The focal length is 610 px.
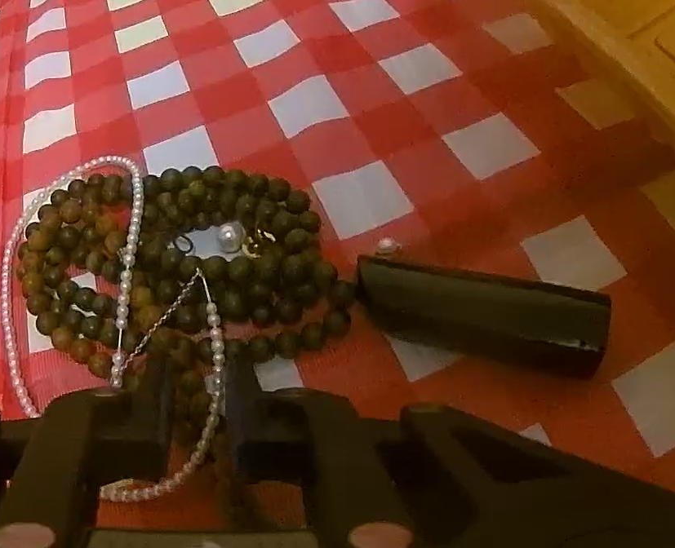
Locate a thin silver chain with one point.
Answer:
(170, 312)

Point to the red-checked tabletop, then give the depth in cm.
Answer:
(219, 27), 28.0 cm

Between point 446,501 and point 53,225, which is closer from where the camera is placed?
point 446,501

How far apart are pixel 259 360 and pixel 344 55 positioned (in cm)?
14.4

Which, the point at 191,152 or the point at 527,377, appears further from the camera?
the point at 191,152

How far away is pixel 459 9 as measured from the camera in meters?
0.263

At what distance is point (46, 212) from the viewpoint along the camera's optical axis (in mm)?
209

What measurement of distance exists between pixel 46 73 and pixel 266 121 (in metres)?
0.138

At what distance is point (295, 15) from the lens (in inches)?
10.88

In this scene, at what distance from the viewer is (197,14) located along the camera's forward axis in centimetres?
29.2

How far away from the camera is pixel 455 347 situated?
0.169 m

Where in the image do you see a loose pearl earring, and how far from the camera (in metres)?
(229,236), 0.192 metres

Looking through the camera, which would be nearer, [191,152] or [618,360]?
[618,360]

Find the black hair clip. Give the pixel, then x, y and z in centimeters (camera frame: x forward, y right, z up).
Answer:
(481, 304), at (16.1, 3.9, -0.9)

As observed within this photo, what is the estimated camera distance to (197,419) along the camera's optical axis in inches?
6.34

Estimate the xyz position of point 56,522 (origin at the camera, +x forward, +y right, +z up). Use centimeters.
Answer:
(6.0, -3.0, -2.9)

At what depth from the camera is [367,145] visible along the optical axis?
219mm

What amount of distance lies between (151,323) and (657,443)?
149 mm

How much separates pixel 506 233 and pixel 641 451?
0.081 m

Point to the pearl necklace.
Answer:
(130,255)

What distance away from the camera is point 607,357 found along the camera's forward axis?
163 millimetres

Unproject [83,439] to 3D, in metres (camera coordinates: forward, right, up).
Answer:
(0.080, -0.036, -0.025)
